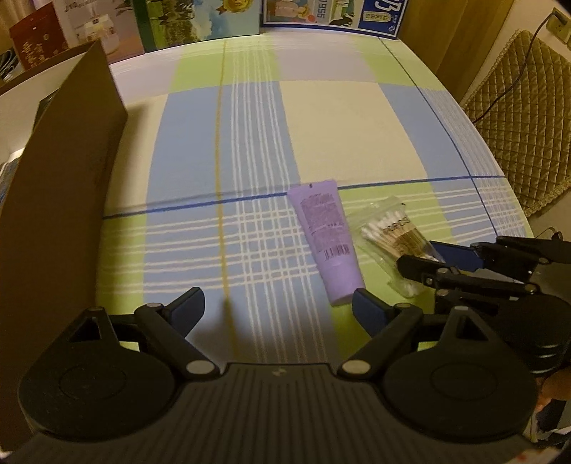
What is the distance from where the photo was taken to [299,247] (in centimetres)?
21.5

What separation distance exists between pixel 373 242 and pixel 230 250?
118 millimetres

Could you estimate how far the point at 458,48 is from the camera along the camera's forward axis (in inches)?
20.56

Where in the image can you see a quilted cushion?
(521, 107)

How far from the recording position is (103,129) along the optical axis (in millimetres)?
215

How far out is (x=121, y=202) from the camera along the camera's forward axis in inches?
8.81

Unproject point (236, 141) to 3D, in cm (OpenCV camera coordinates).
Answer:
(-4.2, -8.4, 26.0)

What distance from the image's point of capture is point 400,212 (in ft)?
0.736

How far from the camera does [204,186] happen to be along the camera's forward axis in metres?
0.235

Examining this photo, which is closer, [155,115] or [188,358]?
[188,358]

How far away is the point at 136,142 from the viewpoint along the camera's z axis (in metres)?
0.256

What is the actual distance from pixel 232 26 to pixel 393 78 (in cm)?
27.4

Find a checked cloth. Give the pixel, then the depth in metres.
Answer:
(321, 118), 0.282 metres

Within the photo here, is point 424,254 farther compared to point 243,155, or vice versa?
point 243,155

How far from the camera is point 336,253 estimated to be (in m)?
0.189

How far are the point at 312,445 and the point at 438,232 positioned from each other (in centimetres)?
24.5

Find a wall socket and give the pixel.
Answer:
(558,25)

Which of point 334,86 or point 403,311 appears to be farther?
point 334,86

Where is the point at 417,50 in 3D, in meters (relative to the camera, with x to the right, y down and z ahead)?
(0.385, -0.480, 0.541)

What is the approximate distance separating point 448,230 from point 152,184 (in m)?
0.297
